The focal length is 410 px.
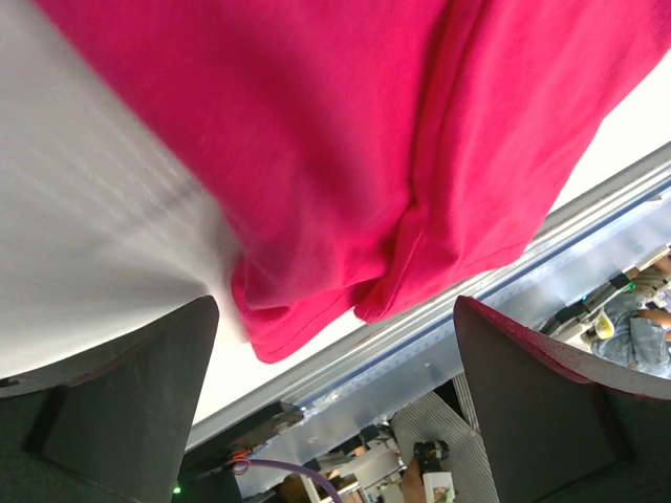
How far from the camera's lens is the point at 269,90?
92 mm

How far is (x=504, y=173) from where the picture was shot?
0.155m

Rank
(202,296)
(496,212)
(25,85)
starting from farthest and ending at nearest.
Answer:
(496,212), (202,296), (25,85)

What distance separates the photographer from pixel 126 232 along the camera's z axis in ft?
0.362

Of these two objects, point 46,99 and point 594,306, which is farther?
point 594,306

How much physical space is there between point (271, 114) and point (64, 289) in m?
0.078

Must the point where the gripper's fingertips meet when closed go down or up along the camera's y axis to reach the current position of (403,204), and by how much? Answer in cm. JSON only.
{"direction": "up", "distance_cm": 3.6}

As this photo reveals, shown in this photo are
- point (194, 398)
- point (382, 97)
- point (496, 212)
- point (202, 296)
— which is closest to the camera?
point (382, 97)

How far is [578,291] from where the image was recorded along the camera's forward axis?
667mm

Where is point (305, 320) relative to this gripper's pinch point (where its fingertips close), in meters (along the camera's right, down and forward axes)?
(-0.013, 0.010, 0.032)

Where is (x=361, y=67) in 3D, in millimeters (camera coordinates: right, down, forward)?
(5, -45, 97)

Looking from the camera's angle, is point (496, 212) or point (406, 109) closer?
point (406, 109)

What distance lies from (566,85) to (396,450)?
972mm

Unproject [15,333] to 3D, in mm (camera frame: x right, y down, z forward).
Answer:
(-96, 23, 121)

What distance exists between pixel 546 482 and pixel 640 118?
0.220 metres

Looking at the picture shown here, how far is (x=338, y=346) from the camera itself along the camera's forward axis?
11.33 inches

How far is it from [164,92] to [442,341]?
1.309ft

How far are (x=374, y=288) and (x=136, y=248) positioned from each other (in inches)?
3.95

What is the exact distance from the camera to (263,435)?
13.76 inches

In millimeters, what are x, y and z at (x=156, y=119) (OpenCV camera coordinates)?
(-38, -29, 87)

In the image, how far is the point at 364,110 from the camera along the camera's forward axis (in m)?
0.106

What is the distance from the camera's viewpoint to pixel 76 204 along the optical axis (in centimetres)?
9.6

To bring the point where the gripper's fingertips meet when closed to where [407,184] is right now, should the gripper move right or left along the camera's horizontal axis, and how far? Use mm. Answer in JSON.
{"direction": "right", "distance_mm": 25}

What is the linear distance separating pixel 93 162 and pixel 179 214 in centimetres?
2.8

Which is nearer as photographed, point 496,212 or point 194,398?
point 194,398

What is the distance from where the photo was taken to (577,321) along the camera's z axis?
834 millimetres

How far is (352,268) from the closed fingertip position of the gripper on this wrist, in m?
0.017
